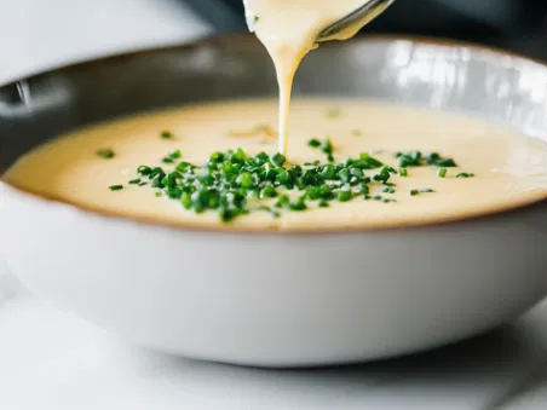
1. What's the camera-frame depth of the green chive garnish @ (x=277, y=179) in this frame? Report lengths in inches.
roughly 19.2 inches
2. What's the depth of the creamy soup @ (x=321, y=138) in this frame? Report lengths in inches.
roughly 21.7 inches
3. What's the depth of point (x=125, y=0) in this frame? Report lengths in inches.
roughly 31.0 inches
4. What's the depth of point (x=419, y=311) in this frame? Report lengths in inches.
roughly 16.7 inches
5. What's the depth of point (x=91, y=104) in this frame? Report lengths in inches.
roughly 21.9 inches
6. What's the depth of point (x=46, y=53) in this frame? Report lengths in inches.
roughly 27.8 inches
